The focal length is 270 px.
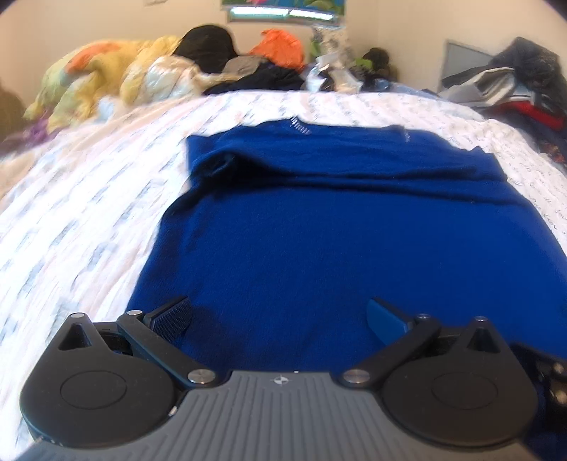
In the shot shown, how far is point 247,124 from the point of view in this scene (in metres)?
0.408

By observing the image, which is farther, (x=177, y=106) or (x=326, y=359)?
(x=177, y=106)

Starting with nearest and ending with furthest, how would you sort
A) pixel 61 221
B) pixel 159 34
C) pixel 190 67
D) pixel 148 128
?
pixel 61 221 → pixel 148 128 → pixel 190 67 → pixel 159 34

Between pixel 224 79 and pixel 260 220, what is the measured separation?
0.694 m

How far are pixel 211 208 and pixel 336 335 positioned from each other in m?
0.144

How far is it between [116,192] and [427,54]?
281.6cm

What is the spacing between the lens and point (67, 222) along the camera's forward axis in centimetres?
21.3

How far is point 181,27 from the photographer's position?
1.471 m

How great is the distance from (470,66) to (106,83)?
2.512m

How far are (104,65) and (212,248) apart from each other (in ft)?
2.749

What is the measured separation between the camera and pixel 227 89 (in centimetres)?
67.1

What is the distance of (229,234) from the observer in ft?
0.640

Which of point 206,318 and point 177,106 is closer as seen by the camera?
point 206,318

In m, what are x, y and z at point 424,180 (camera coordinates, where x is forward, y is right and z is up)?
(0.252, 0.158, 0.061)

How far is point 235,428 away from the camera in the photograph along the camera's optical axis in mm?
42

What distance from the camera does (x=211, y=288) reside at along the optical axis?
0.518 feet

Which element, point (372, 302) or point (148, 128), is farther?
point (148, 128)

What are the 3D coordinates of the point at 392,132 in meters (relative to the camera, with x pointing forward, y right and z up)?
(0.382, 0.188, 0.172)

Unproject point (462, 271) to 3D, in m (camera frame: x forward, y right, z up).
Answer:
(0.163, 0.138, -0.026)

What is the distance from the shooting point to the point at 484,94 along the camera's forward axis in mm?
1025

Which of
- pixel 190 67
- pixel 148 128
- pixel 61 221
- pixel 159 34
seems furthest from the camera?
pixel 159 34

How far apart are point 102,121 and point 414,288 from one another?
0.720m

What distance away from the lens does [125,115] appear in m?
0.448
